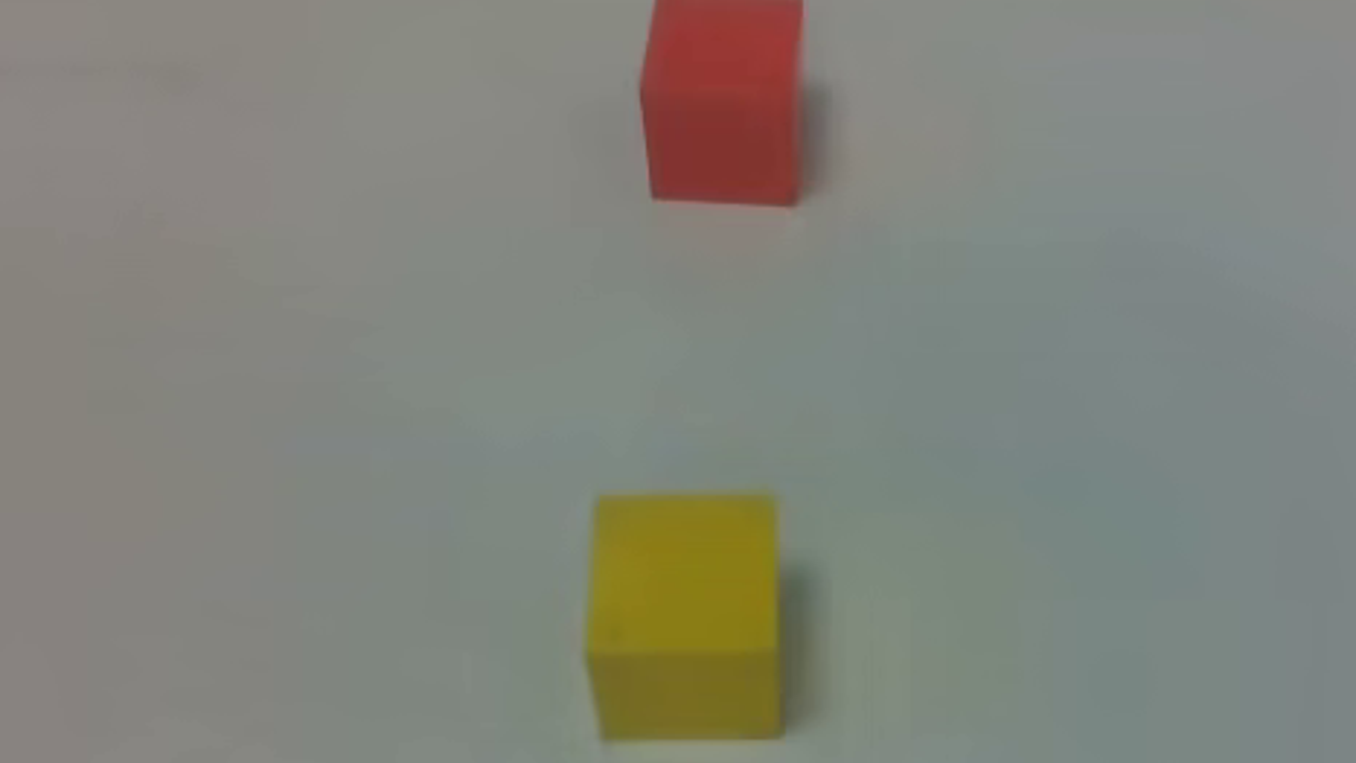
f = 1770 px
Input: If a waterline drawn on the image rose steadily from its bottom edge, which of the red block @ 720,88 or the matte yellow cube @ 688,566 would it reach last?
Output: the red block
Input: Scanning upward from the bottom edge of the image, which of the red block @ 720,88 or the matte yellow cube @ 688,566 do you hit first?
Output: the matte yellow cube
